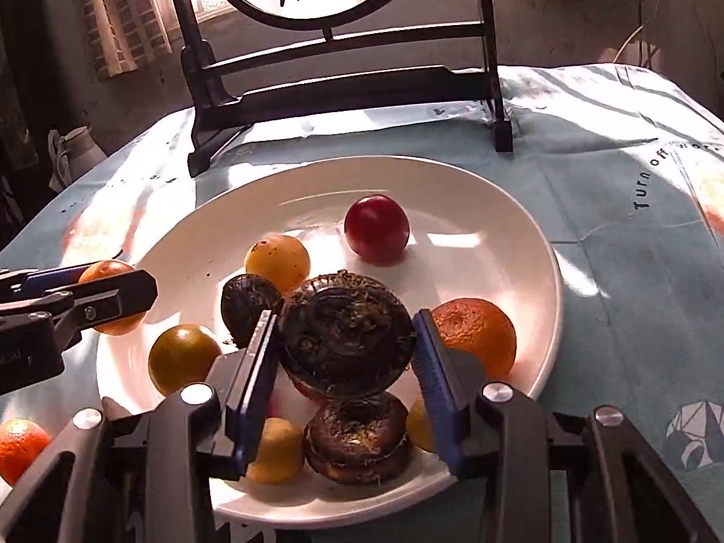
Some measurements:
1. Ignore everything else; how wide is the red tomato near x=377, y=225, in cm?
4.2
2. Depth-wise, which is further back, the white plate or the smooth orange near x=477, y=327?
white plate
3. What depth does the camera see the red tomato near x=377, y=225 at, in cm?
22.5
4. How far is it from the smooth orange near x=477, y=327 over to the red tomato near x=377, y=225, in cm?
9.9
